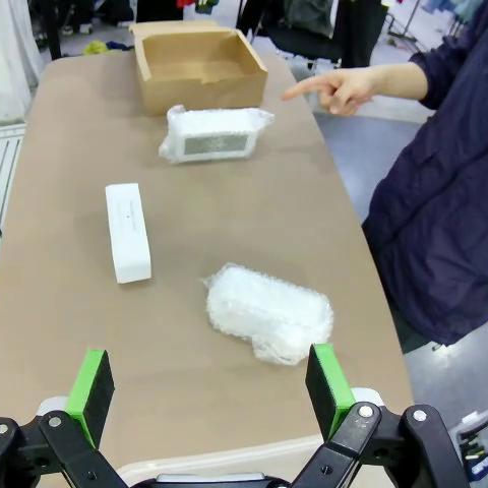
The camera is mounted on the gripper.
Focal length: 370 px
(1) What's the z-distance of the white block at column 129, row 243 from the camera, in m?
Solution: 0.468 metres
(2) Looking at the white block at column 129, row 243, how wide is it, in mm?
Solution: 45 millimetres
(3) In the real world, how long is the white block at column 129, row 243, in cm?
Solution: 13.8 centimetres
